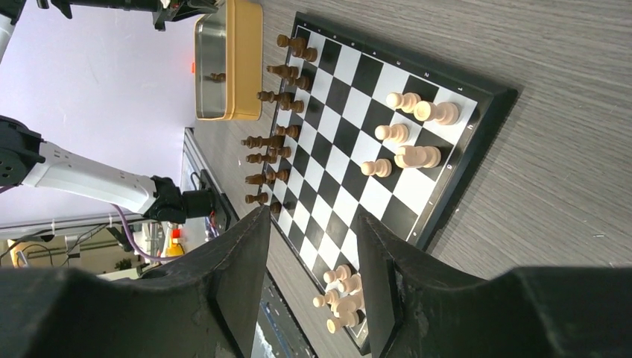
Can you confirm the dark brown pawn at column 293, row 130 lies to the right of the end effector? No
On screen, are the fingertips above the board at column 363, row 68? No
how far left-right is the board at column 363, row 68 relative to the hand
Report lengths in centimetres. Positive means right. 4.5
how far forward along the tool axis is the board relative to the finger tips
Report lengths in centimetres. 19.2
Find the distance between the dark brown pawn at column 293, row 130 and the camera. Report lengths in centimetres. 40.0
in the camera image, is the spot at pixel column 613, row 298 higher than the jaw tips No
